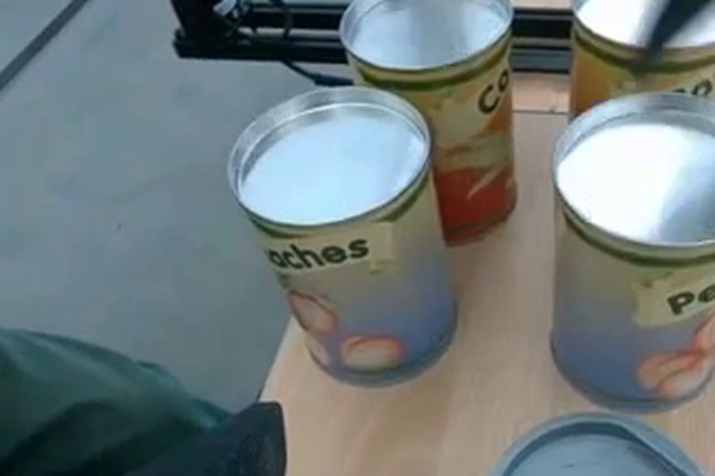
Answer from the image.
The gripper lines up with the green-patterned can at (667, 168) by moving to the right.
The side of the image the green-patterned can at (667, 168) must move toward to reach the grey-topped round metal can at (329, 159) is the left.
